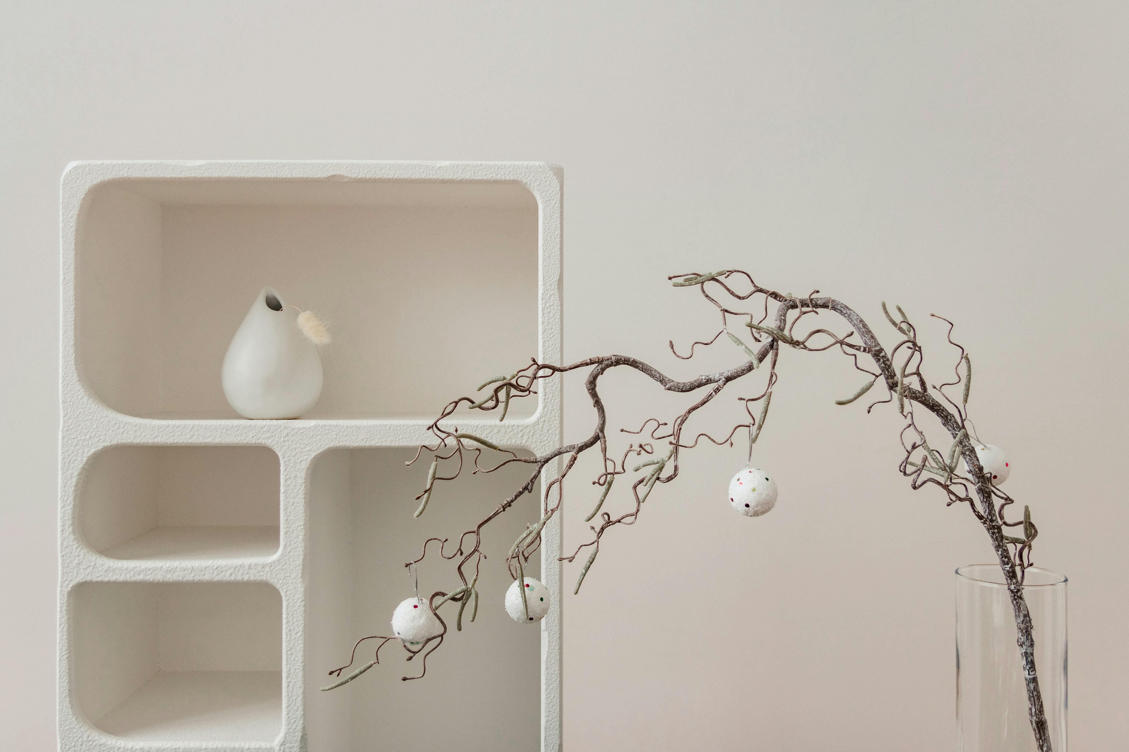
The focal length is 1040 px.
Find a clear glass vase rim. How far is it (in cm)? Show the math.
Pixel: (999, 584)
Endpoints: (956, 573), (1067, 581)
Apparent span = sqrt((1067 - 956)^2 + (581 - 573)^2) = 111 px
Actual span: about 9.0 cm
Distance = focal length * actual span / apparent span = 1040 * 9.0 / 111 = 84.3 cm
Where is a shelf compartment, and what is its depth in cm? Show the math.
Pixel: (320, 263)
Endpoints: (76, 290), (536, 283)
Apparent span = sqrt((536 - 76)^2 + (290 - 283)^2) = 460 px
Actual span: about 51.9 cm
Distance = focal length * actual span / apparent span = 1040 * 51.9 / 460 = 117.3 cm
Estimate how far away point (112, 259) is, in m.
1.06
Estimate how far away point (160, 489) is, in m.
1.19
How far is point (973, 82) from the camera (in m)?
1.37
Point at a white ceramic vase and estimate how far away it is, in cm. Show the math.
Pixel: (271, 363)
Endpoints: (267, 288), (274, 418)
Apparent span = sqrt((274 - 267)^2 + (418 - 288)^2) = 130 px
Actual span: about 13.1 cm
Distance = focal length * actual span / apparent span = 1040 * 13.1 / 130 = 104.8 cm
